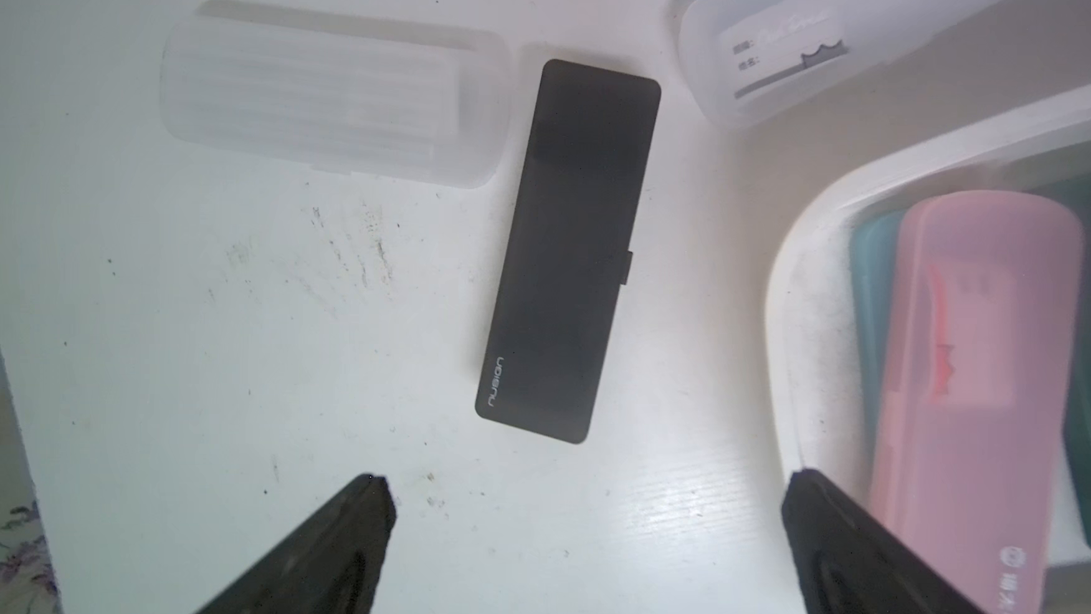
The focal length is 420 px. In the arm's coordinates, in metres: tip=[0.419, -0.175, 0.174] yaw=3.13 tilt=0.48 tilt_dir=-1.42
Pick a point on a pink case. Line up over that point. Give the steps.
Pink case: pixel (986, 278)
Spot straight below the gripper: (615, 344)
Gap right in the image ≈ 0.184 m
Gap up in the image ≈ 0.039 m
Image right, in the arm's axes = (cos(yaw), sin(yaw)) = (cos(3.13), sin(3.13)) = (-1.000, 0.012)
Image up, in the arm's axes = (-sin(yaw), cos(yaw)) = (-0.012, -1.000)
Move = gap right * image right + gap up * image up = 0.184 * (-1.000, 0.012) + 0.039 * (-0.012, -1.000) = (-0.184, -0.037) m
New position = tip + move = (0.419, -0.175) + (-0.184, -0.037) = (0.235, -0.212) m
Distance to move = sqrt((-0.184)^2 + (-0.037)^2) = 0.188 m
Lined up before moving (within 0.02 m)? 0.188 >= 0.02, so no
